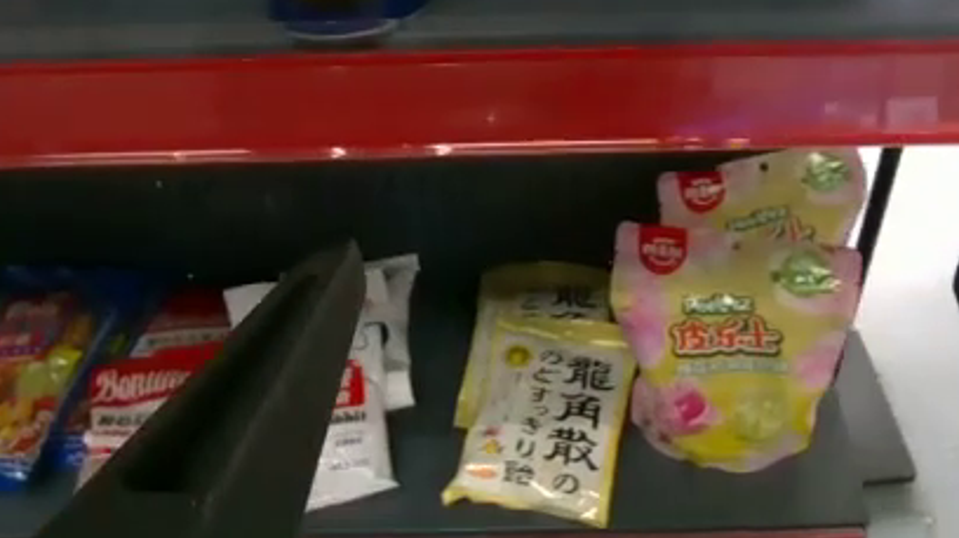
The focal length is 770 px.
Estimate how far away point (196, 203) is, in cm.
74.7
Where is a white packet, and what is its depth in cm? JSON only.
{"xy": [356, 473], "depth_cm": 61.4}
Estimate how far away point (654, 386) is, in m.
0.59
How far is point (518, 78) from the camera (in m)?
0.28
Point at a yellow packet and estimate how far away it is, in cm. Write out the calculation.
Location: (548, 421)
Edge pixels: (483, 406), (621, 431)
Size in pixels = √((621 - 483)² + (431 - 406)²) = 140 px
True size ≈ 11.7 cm
Depth = focal length · true size / size in pixels = 770 · 11.7 / 140 = 64.3 cm
